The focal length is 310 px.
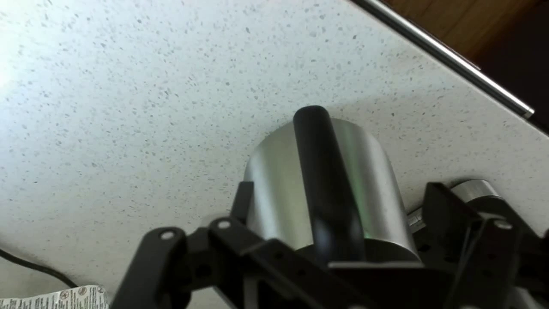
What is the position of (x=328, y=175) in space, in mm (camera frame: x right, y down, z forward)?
(32, 12, 195)

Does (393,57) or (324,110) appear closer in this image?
(324,110)

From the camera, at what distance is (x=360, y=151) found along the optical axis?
26.7 centimetres

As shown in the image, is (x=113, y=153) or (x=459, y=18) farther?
(x=459, y=18)

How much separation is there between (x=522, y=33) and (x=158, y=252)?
135.5 centimetres

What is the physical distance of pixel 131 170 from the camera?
33.6 centimetres

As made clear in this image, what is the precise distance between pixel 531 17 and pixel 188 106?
1.27 meters

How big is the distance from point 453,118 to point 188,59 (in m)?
0.26

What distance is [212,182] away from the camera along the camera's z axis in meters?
0.35

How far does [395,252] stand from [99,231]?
1.169 ft

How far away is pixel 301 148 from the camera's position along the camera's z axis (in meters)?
0.22

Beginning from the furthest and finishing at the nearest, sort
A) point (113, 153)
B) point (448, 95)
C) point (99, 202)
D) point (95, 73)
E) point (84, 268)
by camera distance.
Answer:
point (84, 268) > point (99, 202) > point (113, 153) > point (448, 95) > point (95, 73)

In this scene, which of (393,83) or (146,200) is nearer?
(393,83)

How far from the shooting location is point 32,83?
0.891 ft

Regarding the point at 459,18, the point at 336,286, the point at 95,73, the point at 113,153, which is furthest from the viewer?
the point at 459,18

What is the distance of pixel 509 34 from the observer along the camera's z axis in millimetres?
1098

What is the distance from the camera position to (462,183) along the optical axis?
1.187 feet

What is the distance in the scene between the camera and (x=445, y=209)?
139mm

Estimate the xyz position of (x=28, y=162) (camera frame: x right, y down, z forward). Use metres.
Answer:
(-0.255, 0.006, 0.324)

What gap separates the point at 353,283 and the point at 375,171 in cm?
18.1

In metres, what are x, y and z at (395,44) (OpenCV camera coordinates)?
(0.100, -0.094, 0.267)

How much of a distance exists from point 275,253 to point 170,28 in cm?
22.0

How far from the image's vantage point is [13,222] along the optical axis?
1.246ft
